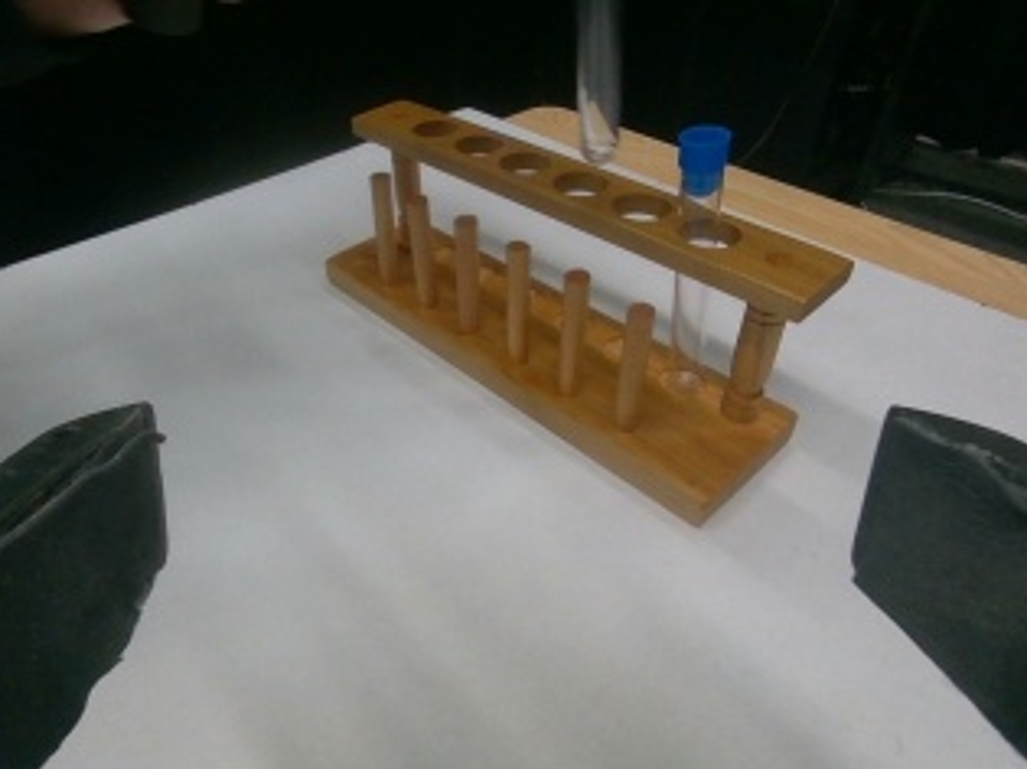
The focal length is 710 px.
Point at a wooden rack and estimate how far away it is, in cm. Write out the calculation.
Pixel: (572, 363)
Edges: (524, 410), (609, 174)
Size in pixels = √((609 - 524)² + (410 - 174)²) = 251 px
Real size ≈ 10.5 cm
Depth = focal length × real size / size in pixels = 710 × 10.5 / 251 = 29.7 cm
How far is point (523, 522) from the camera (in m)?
0.270
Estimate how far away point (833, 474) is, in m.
0.279
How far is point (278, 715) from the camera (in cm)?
21.8
